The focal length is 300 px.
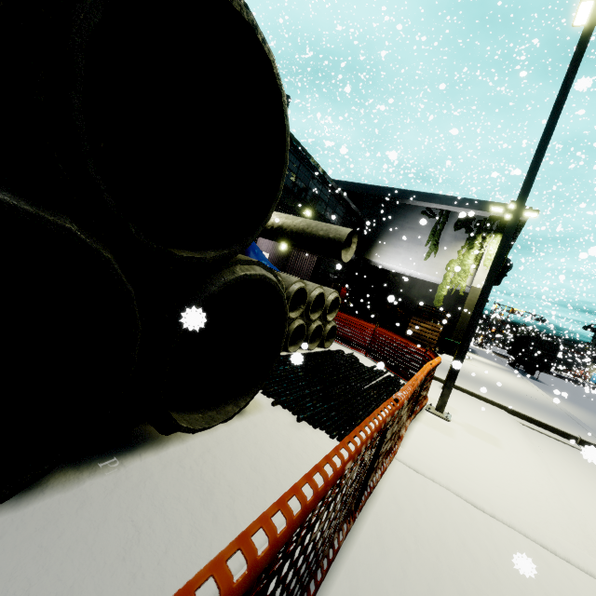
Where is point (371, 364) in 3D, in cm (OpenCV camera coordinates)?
(233, 212, 950)

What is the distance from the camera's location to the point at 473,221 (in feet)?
70.0

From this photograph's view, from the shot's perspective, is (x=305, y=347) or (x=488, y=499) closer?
(x=488, y=499)

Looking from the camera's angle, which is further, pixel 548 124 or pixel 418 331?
pixel 418 331

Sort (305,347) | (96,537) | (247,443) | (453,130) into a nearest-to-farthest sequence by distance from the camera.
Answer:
(96,537)
(247,443)
(305,347)
(453,130)

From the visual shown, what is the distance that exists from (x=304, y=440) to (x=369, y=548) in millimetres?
1544

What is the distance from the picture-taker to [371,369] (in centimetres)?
809

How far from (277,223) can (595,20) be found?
8563 mm

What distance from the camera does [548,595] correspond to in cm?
241

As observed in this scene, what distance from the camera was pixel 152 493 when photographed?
2277mm

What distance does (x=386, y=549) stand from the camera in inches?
91.3

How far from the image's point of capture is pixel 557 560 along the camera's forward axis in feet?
9.45

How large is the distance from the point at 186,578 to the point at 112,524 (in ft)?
2.00

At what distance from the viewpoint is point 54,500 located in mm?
1981

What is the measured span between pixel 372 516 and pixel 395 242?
23325mm

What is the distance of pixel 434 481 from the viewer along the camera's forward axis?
11.6 ft

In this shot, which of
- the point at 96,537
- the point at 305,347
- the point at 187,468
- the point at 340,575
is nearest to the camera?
the point at 96,537

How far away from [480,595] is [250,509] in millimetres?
1811

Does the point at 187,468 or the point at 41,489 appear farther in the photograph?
the point at 187,468

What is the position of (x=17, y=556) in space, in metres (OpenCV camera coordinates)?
(-1.53, 1.41, 1.63)

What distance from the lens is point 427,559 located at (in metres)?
2.36

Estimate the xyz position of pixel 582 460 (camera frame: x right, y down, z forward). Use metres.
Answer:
(7.04, 4.02, 7.37)

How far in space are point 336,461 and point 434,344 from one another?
17258 mm
